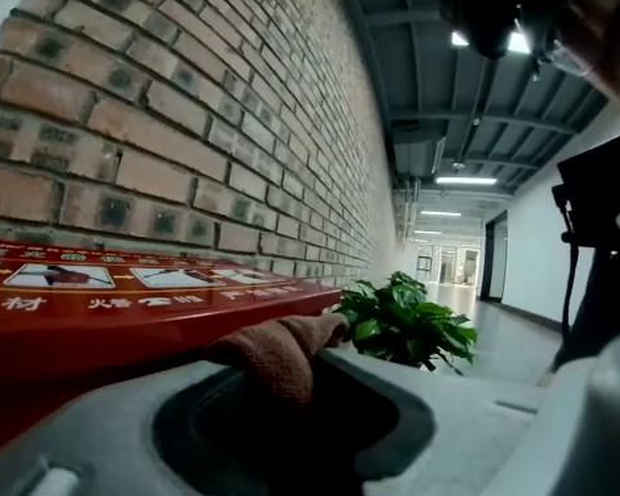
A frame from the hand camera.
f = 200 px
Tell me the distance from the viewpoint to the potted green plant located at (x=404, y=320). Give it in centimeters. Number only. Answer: 56.9
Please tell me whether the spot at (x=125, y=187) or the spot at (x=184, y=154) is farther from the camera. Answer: spot at (x=184, y=154)
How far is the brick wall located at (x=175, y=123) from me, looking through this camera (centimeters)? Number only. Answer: 23.4
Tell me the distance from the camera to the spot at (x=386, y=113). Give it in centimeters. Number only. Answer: 238.2
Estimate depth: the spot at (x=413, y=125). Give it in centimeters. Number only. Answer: 257.8
